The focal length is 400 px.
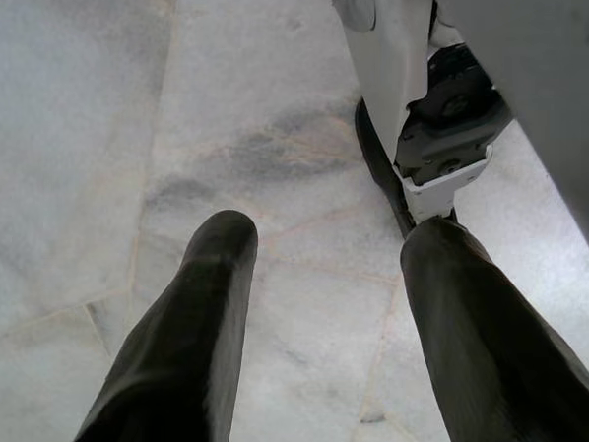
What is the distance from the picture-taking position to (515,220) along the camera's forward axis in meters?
0.472

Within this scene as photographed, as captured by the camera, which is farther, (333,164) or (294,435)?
(294,435)

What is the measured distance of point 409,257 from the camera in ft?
0.330

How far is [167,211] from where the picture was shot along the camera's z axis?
19.44 inches

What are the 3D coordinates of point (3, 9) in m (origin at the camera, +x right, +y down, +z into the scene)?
(-0.329, -0.239, 0.456)

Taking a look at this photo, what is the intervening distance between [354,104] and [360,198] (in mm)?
109

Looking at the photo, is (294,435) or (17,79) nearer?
(17,79)

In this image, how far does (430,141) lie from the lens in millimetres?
225

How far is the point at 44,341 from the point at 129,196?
233 millimetres

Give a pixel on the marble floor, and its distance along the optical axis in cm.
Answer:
(79, 104), 47.2 cm

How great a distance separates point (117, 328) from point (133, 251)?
0.108 metres

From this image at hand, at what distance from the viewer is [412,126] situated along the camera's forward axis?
0.213m

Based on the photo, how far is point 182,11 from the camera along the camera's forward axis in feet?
1.460

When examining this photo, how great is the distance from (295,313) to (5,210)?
38.7 cm

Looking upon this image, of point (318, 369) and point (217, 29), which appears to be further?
point (318, 369)

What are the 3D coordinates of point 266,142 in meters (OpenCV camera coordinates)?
(-0.032, -0.092, 0.472)

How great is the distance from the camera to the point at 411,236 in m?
0.104

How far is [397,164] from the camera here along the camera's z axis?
0.867 ft
